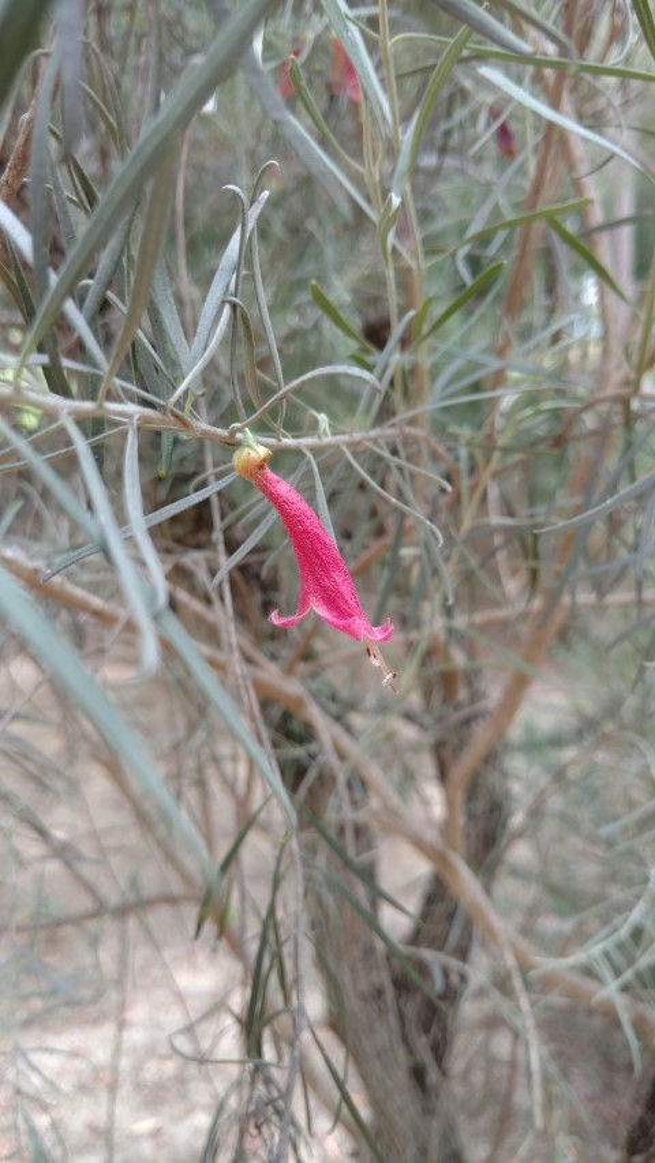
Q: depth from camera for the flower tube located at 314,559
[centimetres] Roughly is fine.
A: 16 centimetres
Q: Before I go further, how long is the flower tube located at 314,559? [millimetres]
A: 35 millimetres
